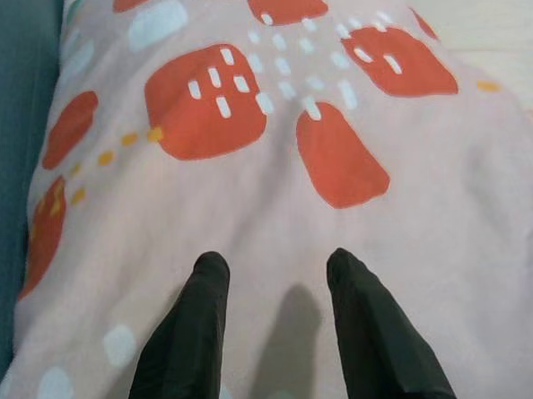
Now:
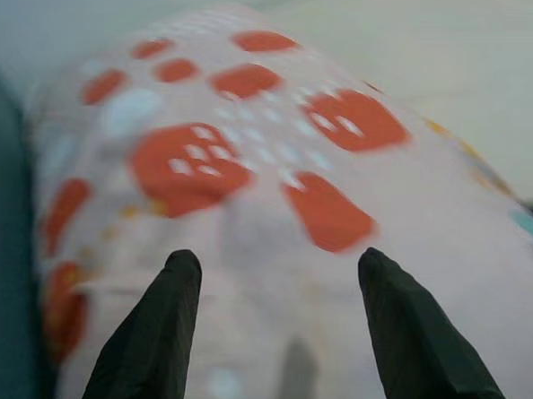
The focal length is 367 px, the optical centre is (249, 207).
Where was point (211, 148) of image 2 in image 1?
[230, 75]
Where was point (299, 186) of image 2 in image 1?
moved
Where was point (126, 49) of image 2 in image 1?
out of view
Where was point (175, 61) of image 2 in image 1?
out of view
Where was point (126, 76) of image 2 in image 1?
out of view
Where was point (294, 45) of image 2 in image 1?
out of view
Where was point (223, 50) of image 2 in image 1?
out of view
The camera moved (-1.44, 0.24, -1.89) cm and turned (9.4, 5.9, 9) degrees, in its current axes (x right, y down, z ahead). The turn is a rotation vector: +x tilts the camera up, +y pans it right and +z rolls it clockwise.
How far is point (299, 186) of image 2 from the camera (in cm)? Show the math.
Same point in image 1: it moved, so can't triangulate
Depth by eye ~ 19.0 cm
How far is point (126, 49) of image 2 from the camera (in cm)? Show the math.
Same point in image 1: out of view, so can't triangulate
Depth by eye ~ 37.1 cm
